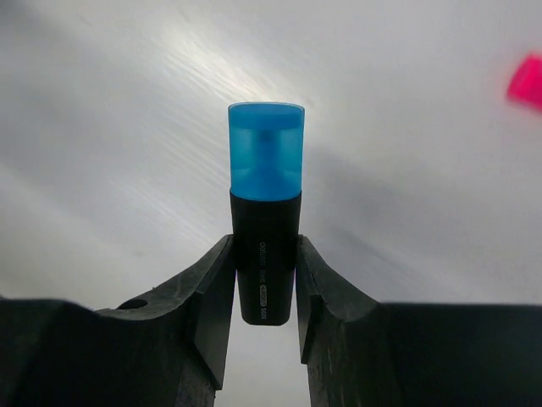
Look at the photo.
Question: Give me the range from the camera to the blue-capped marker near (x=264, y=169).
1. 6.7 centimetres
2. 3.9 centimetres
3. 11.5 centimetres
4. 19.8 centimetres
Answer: 3. 11.5 centimetres

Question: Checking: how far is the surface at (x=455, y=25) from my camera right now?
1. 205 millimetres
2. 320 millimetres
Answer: 1. 205 millimetres

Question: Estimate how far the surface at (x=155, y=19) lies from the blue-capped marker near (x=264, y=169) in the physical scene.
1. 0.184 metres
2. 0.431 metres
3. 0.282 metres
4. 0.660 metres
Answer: 1. 0.184 metres

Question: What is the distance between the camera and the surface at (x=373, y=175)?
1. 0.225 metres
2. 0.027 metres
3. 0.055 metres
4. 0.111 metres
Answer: 1. 0.225 metres

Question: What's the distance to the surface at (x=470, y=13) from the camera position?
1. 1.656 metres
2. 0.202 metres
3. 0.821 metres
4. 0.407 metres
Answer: 2. 0.202 metres

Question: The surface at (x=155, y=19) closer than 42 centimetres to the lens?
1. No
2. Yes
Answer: 2. Yes

